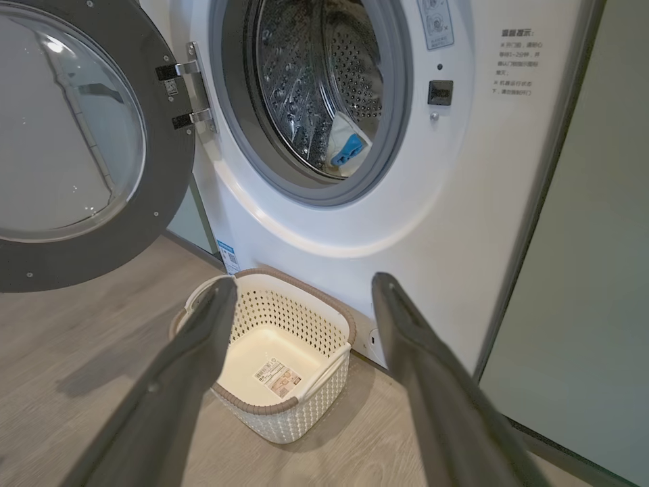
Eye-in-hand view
Q1. Please compare the spot at <381, 19> and the washing machine at <415, 222> and say which is nearer to the camera. Format: JSON
A1. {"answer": "spot at <381, 19>"}

Q2. Please compare the basket at <293, 423> and the spot at <230, 260> and say which is nearer to the camera. Format: JSON
A2. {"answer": "basket at <293, 423>"}

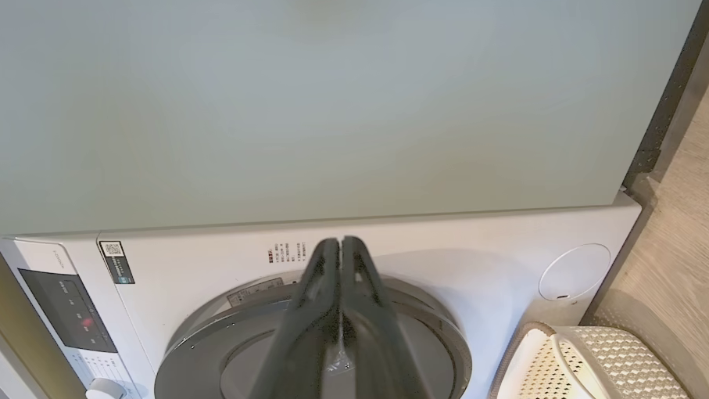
Q3. Please compare the spot at <53, 234> and the pale green cabinet door at <284, 60> and say which is nearer to the camera. Format: JSON
A3. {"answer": "pale green cabinet door at <284, 60>"}

Q4. Please compare the spot at <603, 52> and the spot at <565, 364> and say which is nearer to the camera. Format: JSON
A4. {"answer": "spot at <603, 52>"}

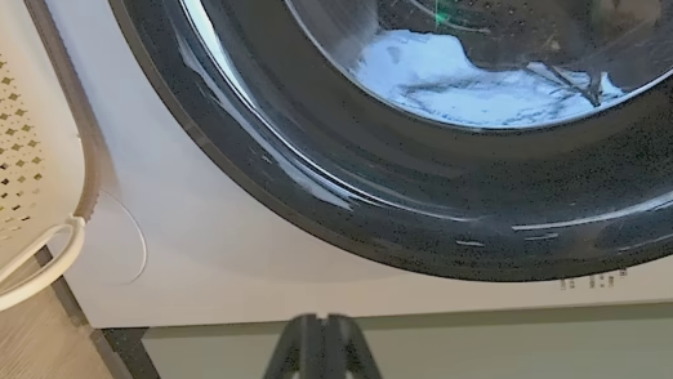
Q5. Please compare the spot at <307, 245> and the spot at <190, 378> and say which is nearer to the camera. Format: JSON
A5. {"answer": "spot at <307, 245>"}

Q6. Please compare the spot at <18, 168> and the spot at <656, 108> and say which is nearer to the camera. Format: JSON
A6. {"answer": "spot at <656, 108>"}

